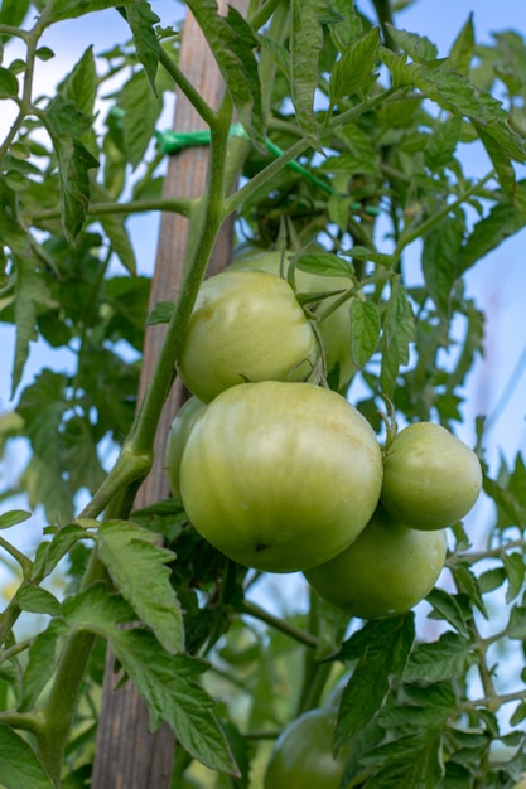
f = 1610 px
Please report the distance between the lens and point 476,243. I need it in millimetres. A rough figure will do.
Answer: about 820 mm
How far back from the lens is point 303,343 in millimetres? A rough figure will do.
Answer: about 645 mm
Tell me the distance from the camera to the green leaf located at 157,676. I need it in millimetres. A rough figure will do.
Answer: about 563 mm
